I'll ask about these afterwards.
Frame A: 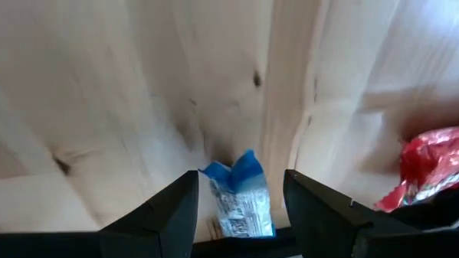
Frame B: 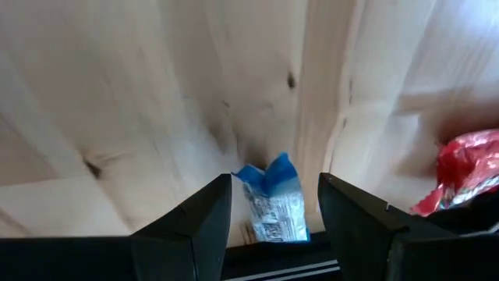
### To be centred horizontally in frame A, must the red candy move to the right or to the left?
left

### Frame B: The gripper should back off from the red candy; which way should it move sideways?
left

